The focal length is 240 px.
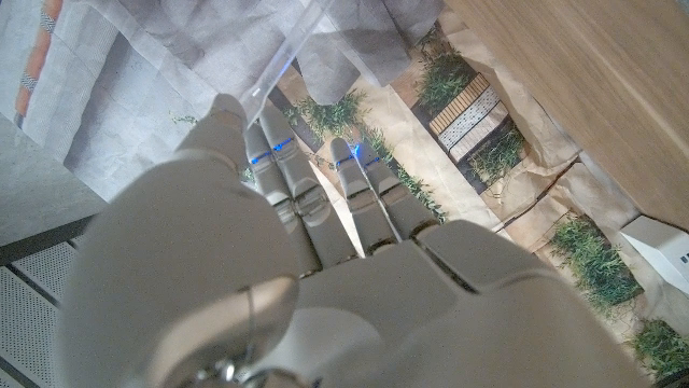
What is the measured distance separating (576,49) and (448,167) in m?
0.222

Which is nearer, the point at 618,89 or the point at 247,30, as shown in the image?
the point at 618,89

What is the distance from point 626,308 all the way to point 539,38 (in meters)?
0.542

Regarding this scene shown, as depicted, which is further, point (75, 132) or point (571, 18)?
point (75, 132)

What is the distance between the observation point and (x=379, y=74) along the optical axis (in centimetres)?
44.2

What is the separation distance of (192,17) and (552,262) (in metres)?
0.852

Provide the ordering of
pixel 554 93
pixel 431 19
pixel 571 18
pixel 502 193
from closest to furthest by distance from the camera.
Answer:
pixel 571 18, pixel 554 93, pixel 431 19, pixel 502 193

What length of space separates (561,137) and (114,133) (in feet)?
3.145

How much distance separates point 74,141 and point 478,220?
96.5 centimetres

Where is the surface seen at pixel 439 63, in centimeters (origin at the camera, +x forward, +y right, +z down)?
(42.8, 17.9, -22.3)

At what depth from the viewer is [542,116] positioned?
440mm

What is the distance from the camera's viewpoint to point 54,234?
1136 millimetres

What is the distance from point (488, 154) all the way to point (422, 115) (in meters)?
0.141

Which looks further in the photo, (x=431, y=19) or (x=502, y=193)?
(x=502, y=193)

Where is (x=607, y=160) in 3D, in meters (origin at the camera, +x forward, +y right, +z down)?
(0.403, 0.448, -0.060)

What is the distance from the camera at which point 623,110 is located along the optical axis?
300 mm

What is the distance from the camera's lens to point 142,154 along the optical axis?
0.604m

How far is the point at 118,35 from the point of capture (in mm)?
510

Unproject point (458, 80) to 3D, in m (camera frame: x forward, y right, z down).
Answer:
(0.430, 0.212, -0.195)

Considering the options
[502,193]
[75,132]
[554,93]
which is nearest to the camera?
[554,93]

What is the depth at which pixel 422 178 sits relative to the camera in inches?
18.91

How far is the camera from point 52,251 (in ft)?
3.594

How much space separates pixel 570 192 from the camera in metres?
0.455
